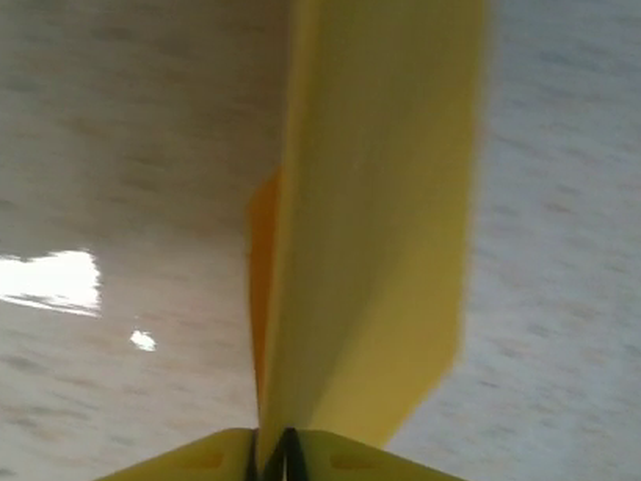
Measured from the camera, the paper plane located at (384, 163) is 13.7 centimetres away.
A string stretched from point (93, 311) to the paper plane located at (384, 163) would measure 6.9 centimetres.
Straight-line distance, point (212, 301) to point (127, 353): 2.1 centimetres.
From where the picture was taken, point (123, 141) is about 10.7 centimetres away.
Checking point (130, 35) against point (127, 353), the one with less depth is point (130, 35).
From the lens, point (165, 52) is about 10.4 centimetres away.
